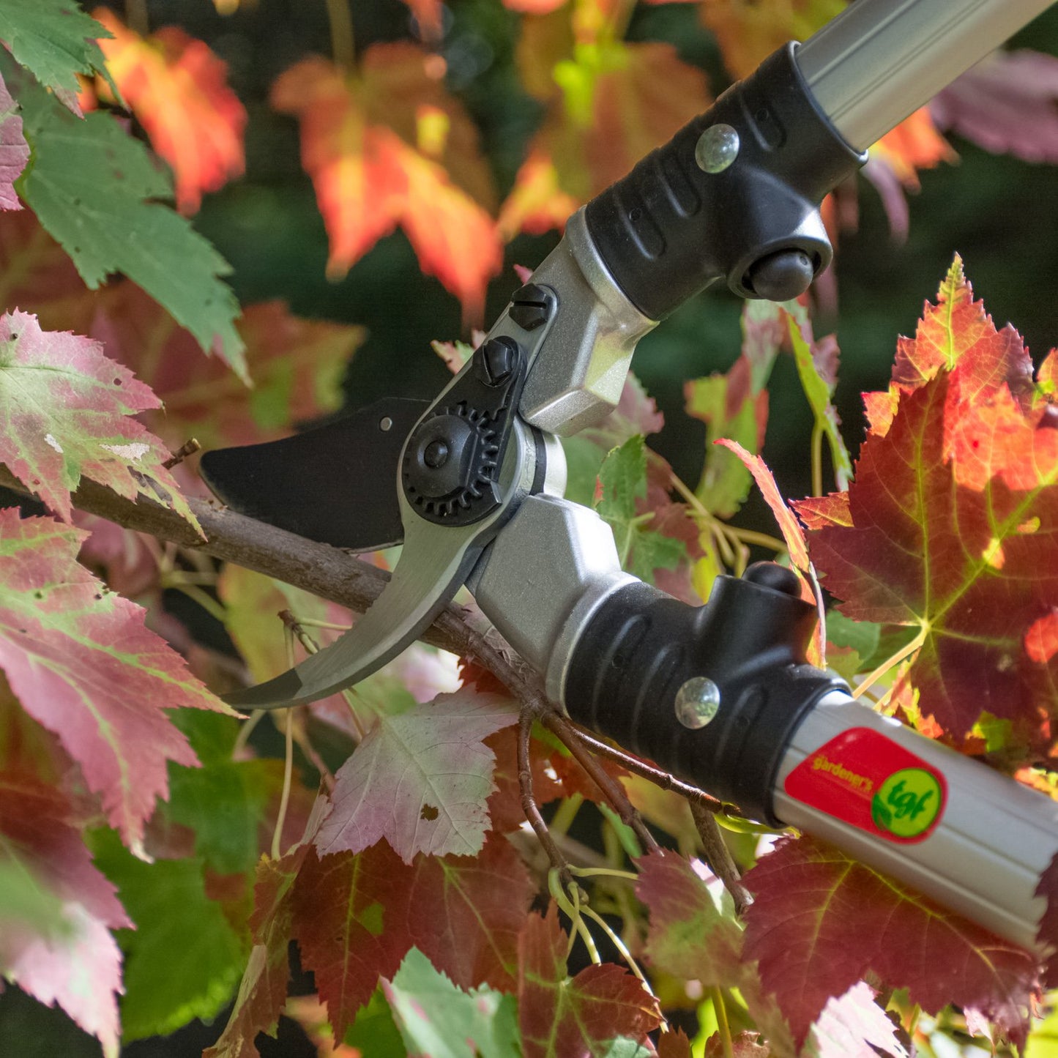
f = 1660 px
### If I drew a straight line from the spot at (436, 893) to the blurred leaf located at (178, 105), how long would it be? Tell me briefly.
My estimate is 361 mm.

### Say the depth of the blurred leaf located at (178, 105). Tell me briefly.
Estimated at 628 mm.

### the camera and the curved steel blade located at (400, 596) more than 200 mm apart?
yes

### which is deeper the spot at (370, 102) or the spot at (436, 893)
Tell me briefly.
It's the spot at (370, 102).

### Please determine whether the spot at (1007, 645) is closer to the camera than the spot at (600, 28).
yes

### How far is the curved steel blade located at (400, 596) from the spot at (600, 28)? Tell me briefly.
They're about 306 mm apart.

